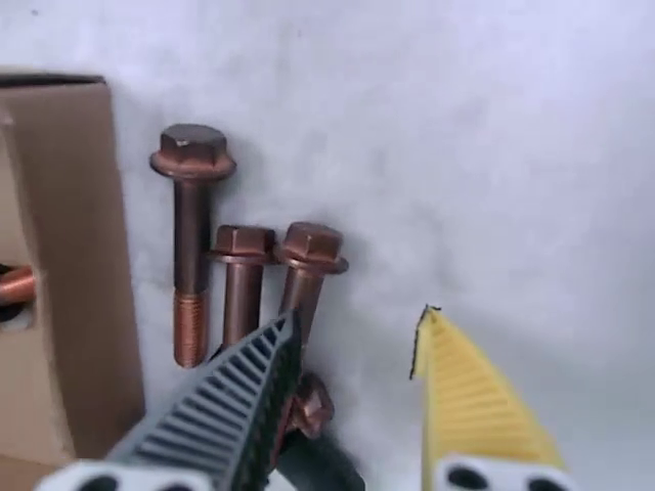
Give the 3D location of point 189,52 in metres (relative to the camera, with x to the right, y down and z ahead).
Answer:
(-0.037, -0.053, 0.124)

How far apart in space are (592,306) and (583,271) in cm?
1.3

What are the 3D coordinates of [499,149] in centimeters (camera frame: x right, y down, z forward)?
(4.6, -2.7, 12.3)

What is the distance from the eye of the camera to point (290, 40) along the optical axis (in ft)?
0.393

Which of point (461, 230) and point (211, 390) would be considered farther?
point (461, 230)

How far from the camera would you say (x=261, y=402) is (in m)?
0.096

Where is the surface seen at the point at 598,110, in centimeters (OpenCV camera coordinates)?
(6.8, -3.5, 11.8)

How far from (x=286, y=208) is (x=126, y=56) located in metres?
0.059

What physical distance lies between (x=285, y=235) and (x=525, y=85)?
78mm

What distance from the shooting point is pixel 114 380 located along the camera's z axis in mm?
153

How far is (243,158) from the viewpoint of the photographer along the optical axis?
13.3 cm

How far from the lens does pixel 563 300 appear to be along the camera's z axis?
0.141m

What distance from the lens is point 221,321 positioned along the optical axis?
160 mm

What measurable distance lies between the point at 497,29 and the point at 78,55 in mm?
111

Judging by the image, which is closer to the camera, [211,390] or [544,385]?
[211,390]

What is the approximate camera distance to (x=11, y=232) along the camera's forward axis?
14.7 cm

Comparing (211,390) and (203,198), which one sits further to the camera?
(203,198)

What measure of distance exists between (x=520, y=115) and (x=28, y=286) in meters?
0.150

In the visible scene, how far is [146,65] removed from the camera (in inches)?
4.98

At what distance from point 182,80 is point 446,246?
0.289ft

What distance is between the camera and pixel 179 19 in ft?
0.398
